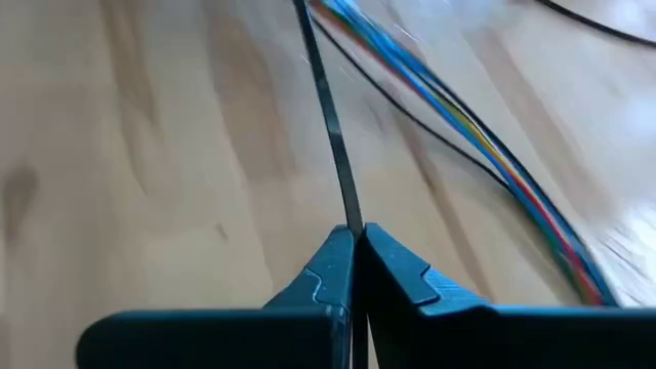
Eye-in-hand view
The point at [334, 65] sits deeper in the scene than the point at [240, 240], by 1.8 inches.
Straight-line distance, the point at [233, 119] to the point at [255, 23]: 2.4 inches.
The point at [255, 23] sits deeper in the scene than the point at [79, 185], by 2.0 inches.
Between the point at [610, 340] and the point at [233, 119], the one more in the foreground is the point at [610, 340].
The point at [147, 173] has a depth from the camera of 5.3 inches.
